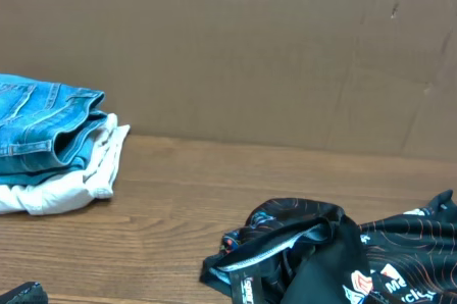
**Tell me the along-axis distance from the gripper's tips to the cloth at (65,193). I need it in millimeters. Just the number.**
262

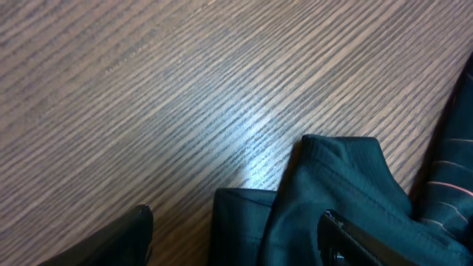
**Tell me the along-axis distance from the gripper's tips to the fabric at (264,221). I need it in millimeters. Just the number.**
15

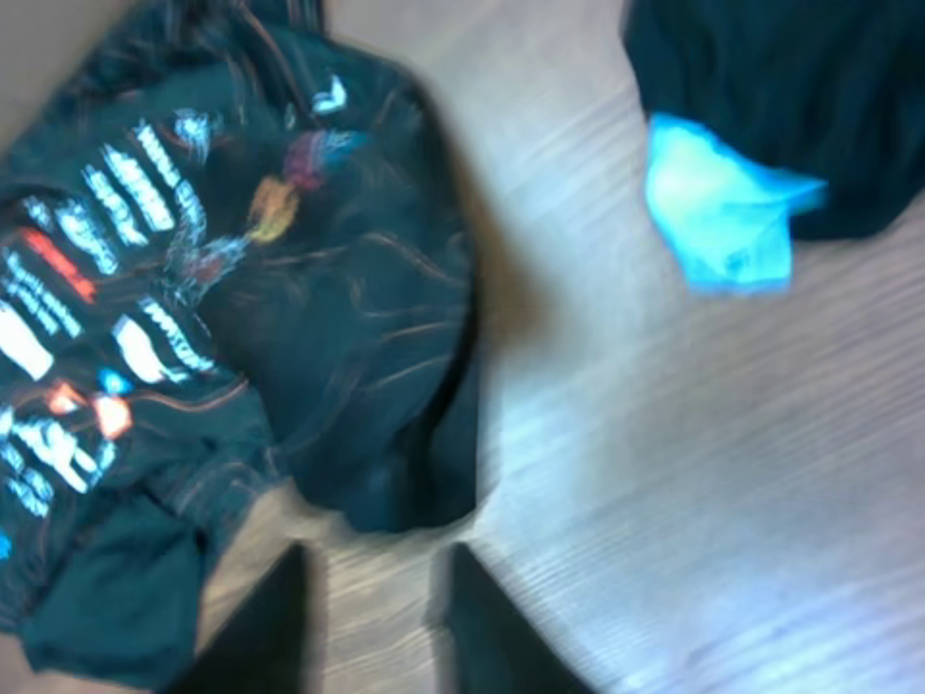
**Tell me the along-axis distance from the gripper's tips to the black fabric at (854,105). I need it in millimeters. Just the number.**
210

